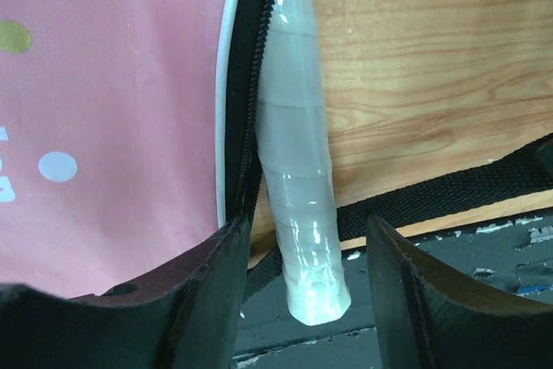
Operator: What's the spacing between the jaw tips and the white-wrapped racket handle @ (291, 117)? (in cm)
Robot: 5 cm
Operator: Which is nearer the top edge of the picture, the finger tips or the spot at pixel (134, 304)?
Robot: The finger tips
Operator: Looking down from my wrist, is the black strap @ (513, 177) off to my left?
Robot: No
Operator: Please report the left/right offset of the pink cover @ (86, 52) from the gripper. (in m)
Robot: Left 0.07 m
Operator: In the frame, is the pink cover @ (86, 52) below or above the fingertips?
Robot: Above
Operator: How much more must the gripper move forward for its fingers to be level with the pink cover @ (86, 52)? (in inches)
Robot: 1 in
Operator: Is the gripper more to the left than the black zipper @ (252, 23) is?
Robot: No
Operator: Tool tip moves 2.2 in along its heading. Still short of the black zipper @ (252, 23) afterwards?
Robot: No
